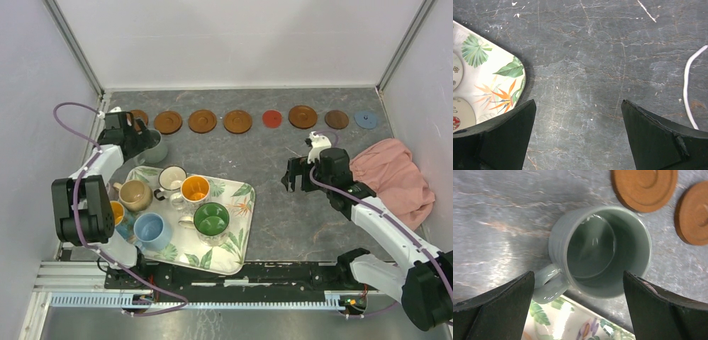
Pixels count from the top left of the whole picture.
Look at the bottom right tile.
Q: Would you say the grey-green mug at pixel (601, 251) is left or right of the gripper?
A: right
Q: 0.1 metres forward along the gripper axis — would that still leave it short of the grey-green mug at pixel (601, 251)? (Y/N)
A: N
